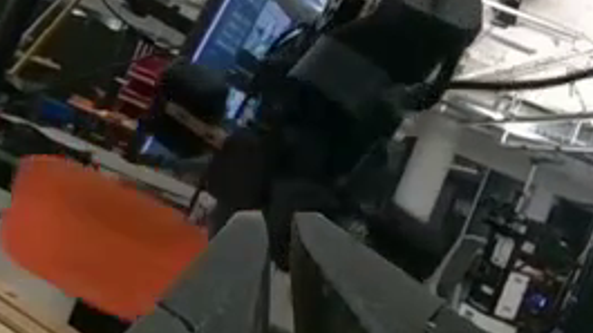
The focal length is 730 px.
Would you say the spot at pixel [419, 258] sits under 0.2 m away from the camera?
Answer: no
I want the one farther from the camera, the spot at pixel [585, 296] or the spot at pixel [215, 267].
Answer: the spot at pixel [585, 296]
Give an estimate of the distance between the spot at pixel [419, 258] and the spot at pixel [585, 296]. In m, please.
Answer: about 0.447 m
Tell me the distance from the camera to the spot at pixel [180, 92]. In m, please.
Answer: about 0.416 m
At what distance from the camera does the spot at pixel [377, 166] appear in m?
Answer: about 0.419 m
Is the spot at pixel [242, 242] out past 0.04 m from the camera?
Answer: yes
How far back from the lens is the spot at pixel [3, 170] in m?
Answer: about 1.193 m
